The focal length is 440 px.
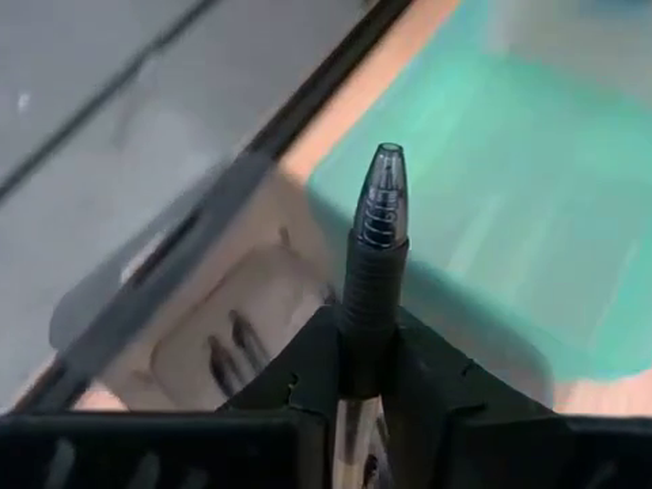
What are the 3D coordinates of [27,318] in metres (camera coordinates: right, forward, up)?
(-0.589, 0.848, -0.146)

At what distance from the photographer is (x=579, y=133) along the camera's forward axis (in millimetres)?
324

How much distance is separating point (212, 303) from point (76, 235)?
803 millimetres

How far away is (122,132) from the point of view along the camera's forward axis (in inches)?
42.03

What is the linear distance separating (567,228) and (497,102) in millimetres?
116

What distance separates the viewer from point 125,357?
0.871 feet

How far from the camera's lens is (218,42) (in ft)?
3.92

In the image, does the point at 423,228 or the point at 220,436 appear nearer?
the point at 220,436

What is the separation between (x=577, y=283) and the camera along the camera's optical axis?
0.893 feet

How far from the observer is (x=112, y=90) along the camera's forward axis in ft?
3.83

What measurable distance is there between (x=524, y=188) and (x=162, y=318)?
258 mm

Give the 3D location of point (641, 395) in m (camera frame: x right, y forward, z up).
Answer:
(0.172, 0.239, -0.082)

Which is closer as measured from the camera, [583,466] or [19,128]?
[583,466]

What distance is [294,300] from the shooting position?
0.28 meters

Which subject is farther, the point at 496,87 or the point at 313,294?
the point at 496,87

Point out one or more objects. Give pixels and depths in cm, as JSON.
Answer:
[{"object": "black pen", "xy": [375, 223], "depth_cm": 7.6}]

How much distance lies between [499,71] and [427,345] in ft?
1.12

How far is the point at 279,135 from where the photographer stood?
34.1 centimetres
